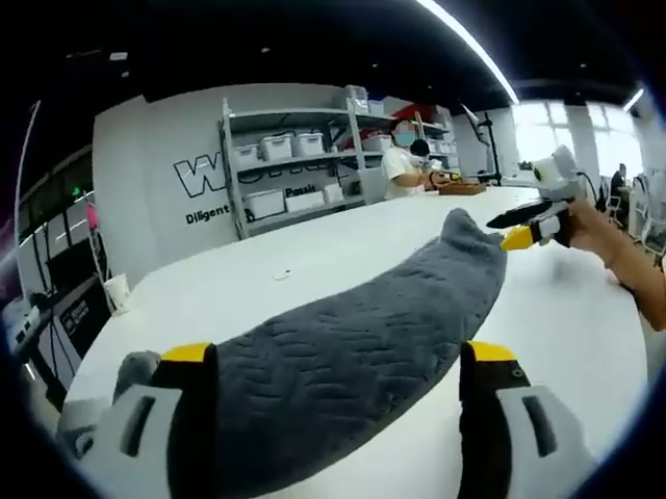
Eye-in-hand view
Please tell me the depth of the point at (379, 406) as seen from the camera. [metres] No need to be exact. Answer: 0.12 m
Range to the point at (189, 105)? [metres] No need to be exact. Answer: 1.79 m
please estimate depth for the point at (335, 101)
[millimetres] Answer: 2712 mm
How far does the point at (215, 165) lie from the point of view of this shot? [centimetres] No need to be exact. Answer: 216 cm
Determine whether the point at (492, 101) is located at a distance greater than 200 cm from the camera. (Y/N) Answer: Y
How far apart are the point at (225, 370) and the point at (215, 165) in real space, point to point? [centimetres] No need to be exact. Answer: 263 cm
